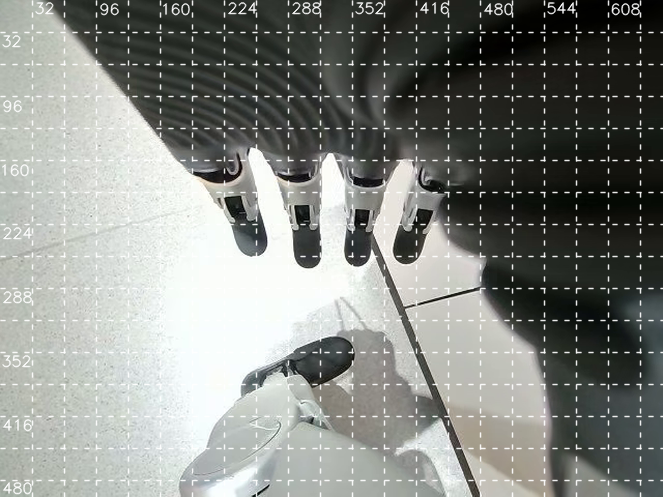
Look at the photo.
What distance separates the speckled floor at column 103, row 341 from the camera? About 44.6cm
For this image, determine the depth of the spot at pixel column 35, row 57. About 52.1cm
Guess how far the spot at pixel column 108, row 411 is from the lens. About 42.7cm
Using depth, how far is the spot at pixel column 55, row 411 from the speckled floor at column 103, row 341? About 11.2cm
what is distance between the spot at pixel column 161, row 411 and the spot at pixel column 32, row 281 About 27.8cm
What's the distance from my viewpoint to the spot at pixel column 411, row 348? About 53.4cm
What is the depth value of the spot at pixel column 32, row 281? About 45.3cm
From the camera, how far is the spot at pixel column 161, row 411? About 43.7cm
